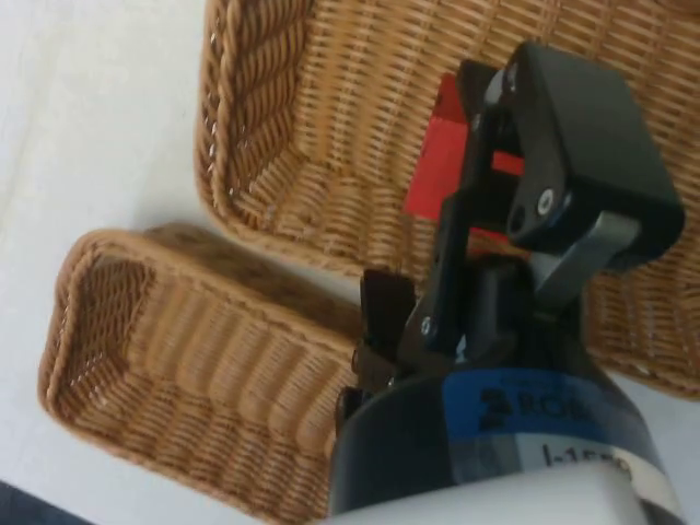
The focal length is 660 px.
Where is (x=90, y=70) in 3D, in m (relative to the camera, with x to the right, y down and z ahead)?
(-0.143, -0.111, 0.367)

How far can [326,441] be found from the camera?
0.500m

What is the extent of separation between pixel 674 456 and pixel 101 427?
0.391 m

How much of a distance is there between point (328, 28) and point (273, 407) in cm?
28.0

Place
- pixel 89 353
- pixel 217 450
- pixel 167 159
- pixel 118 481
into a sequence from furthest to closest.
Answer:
pixel 118 481 > pixel 217 450 > pixel 89 353 > pixel 167 159

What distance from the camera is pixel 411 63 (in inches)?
12.37

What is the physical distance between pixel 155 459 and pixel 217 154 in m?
0.263

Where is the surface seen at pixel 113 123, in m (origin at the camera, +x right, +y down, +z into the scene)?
(-0.137, -0.087, 0.384)

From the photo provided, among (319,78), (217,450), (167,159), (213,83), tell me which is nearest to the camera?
(213,83)

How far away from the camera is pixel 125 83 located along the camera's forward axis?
36.7 cm

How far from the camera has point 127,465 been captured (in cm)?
59.7

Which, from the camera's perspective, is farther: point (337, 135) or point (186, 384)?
point (186, 384)

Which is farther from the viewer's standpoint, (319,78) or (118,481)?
(118,481)

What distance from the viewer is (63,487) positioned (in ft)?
2.105

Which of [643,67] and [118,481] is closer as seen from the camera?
[643,67]

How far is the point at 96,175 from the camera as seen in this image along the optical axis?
41.0 centimetres

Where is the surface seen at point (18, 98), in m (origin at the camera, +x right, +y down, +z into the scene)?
(-0.194, -0.102, 0.389)

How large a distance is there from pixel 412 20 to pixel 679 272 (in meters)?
0.189

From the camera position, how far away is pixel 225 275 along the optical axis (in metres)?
0.367

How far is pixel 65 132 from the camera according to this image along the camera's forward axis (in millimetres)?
396

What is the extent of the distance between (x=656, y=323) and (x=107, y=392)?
0.364 m

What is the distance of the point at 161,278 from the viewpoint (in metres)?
0.438

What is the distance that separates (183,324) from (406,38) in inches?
9.88
